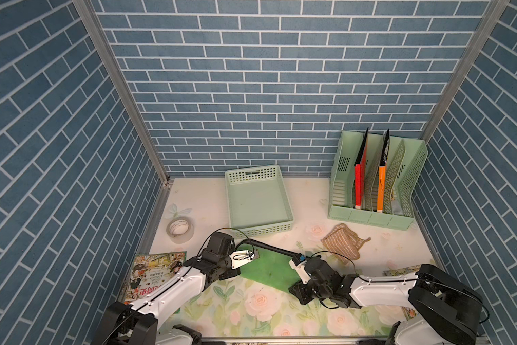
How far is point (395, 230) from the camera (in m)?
1.050
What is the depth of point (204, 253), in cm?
69.0
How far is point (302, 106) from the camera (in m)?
0.977
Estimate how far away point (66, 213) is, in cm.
67.2
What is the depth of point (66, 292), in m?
0.671
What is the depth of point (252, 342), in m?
0.785
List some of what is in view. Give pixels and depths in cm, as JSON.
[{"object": "red folder", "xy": [359, 171], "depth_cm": 88.8}, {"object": "green plastic basket", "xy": [258, 204], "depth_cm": 112.7}, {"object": "orange folder", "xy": [382, 167], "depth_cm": 84.7}, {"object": "roll of clear tape", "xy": [180, 230], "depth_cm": 103.0}, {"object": "green file organizer", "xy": [379, 175], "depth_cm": 86.7}]
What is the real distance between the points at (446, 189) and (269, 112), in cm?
75.1
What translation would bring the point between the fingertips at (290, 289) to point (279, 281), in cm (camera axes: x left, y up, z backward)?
3.9, 2.3, -1.2
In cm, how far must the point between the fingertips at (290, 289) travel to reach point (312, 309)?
9.6
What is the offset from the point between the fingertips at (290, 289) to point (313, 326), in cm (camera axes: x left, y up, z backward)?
-7.1, -9.9, 6.3
